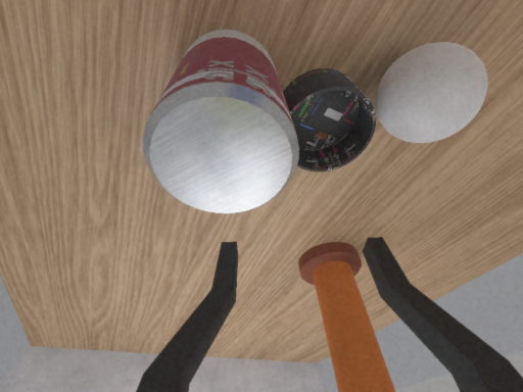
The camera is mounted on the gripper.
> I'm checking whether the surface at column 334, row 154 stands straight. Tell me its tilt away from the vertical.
Approx. 0 degrees.
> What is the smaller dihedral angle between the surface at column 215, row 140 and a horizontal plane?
Approx. 0 degrees.
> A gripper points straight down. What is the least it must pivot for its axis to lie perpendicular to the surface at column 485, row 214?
Approx. 0 degrees.
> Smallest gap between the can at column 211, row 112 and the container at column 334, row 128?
Approx. 0.005 metres.
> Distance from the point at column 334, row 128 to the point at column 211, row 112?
Approx. 0.150 metres.
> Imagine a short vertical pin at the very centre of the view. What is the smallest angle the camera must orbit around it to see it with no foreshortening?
Approx. 47 degrees.
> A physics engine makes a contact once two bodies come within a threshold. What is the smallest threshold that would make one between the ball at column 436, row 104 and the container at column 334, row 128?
Approx. 0.004 metres.
